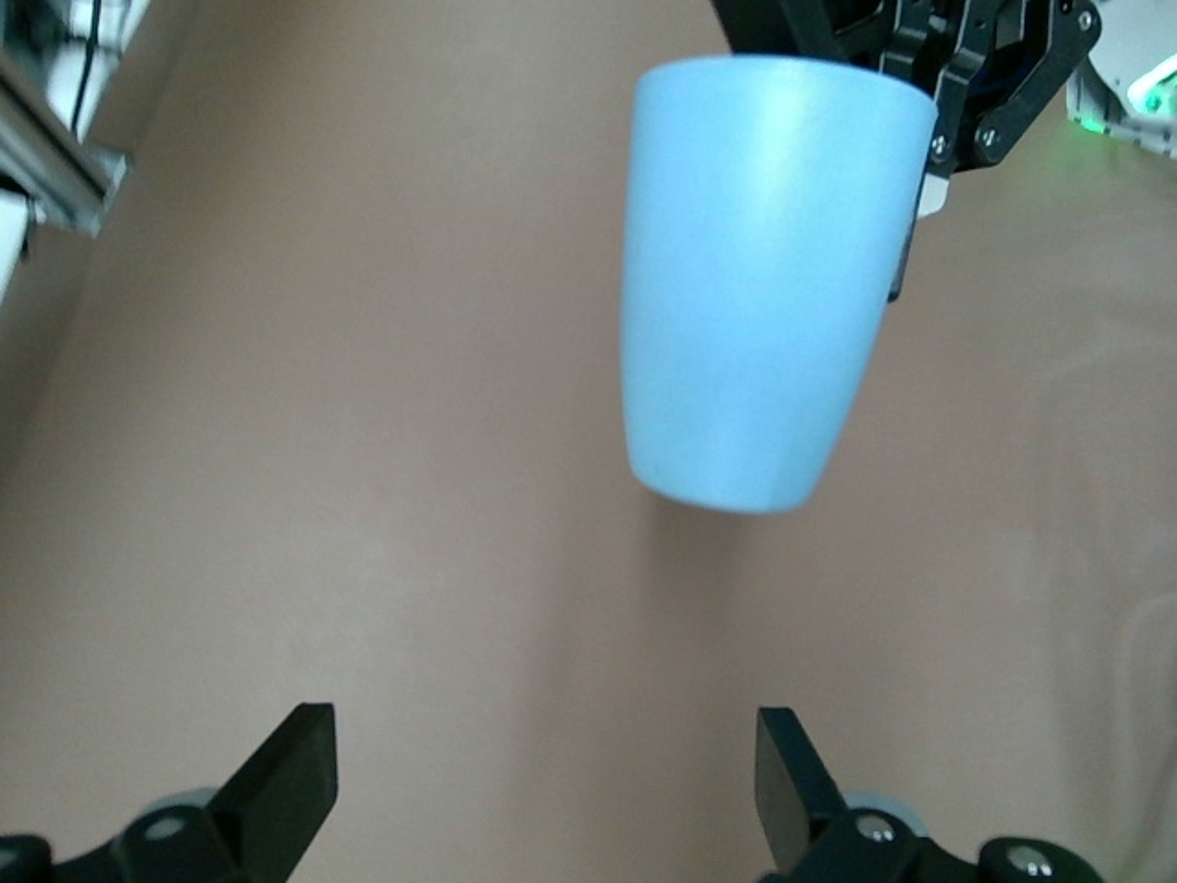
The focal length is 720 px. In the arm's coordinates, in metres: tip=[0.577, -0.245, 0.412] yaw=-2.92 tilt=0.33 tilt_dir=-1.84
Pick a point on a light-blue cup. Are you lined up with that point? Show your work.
Light-blue cup: pixel (778, 166)
Going straight down, the gripper lands at: (503, 631)
Offset right in the image ≈ 0.049 m
Offset up in the image ≈ 0.123 m
Image right, in the arm's axes = (cos(yaw), sin(yaw)) = (cos(-2.92), sin(-2.92)) = (-0.976, -0.220)
Image up, in the arm's axes = (-sin(yaw), cos(yaw)) = (0.220, -0.976)
Move = offset right · image right + offset up · image up = 0.049 · (-0.976, -0.220) + 0.123 · (0.220, -0.976) = (-0.021, -0.131) m
Goal = tip + move = (0.577, -0.245) + (-0.021, -0.131) = (0.556, -0.376) m
Length of the move = √((-0.021)² + (-0.131)²) = 0.133 m
Lined up (within 0.02 m)? 0.133 ≥ 0.02, so no
